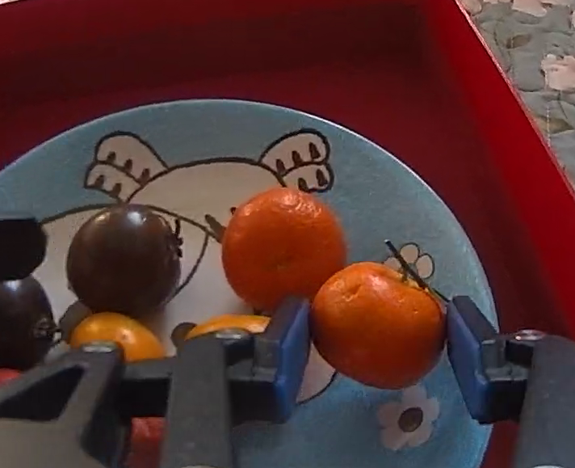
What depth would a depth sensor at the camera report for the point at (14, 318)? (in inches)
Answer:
Its depth is about 7.2 inches.
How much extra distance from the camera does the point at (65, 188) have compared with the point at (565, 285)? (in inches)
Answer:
The point at (65, 188) is 2.7 inches farther back.
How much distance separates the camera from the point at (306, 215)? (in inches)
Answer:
It's roughly 7.5 inches from the lens.
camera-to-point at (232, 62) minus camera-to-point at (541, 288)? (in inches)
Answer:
4.3 inches.
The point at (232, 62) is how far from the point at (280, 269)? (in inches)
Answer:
Around 5.6 inches, point to point.
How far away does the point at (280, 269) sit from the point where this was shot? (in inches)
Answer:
I'd estimate 7.5 inches.
